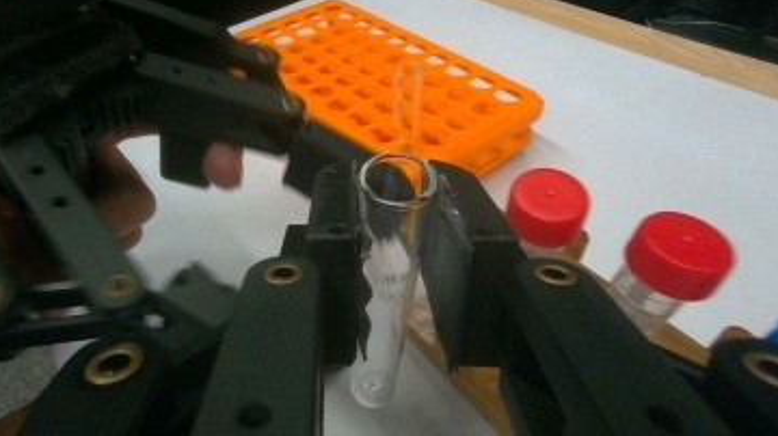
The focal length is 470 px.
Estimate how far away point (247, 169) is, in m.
0.350
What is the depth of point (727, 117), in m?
0.347
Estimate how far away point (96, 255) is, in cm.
8.9
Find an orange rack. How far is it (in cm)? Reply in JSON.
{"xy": [394, 91], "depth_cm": 32.3}
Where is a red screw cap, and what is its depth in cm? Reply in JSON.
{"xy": [677, 249], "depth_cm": 11.1}
